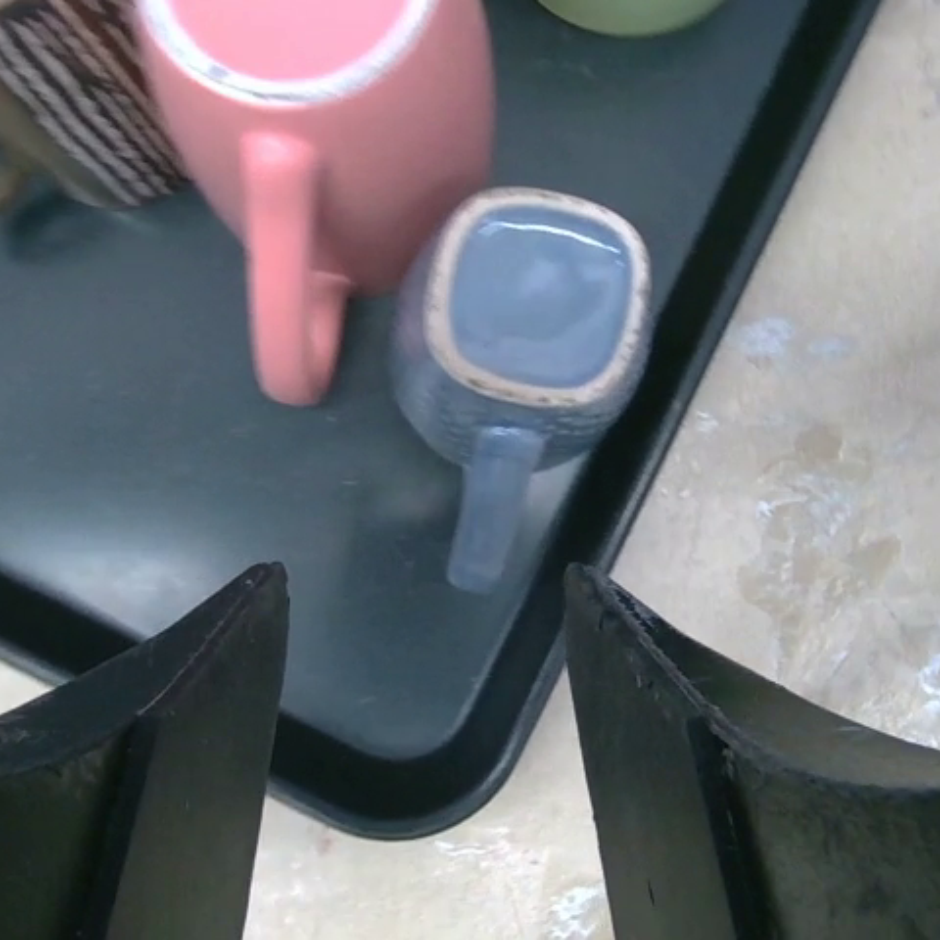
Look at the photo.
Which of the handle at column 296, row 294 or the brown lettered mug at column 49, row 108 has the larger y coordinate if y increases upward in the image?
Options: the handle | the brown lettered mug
the brown lettered mug
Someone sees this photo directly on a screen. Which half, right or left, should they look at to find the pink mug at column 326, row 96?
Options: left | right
left
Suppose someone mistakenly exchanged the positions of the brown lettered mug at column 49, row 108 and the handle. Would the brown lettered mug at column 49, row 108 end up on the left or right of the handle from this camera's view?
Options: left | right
right
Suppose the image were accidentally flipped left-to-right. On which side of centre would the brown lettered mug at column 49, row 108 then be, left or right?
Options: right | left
right
